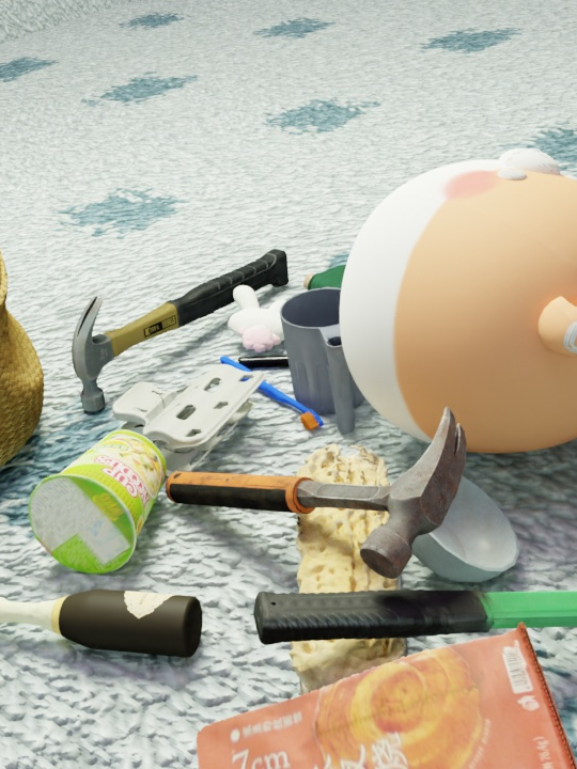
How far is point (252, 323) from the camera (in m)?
1.106
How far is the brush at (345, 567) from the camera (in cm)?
76.0
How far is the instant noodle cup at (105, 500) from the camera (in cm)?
85.9
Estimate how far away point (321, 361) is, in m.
0.934
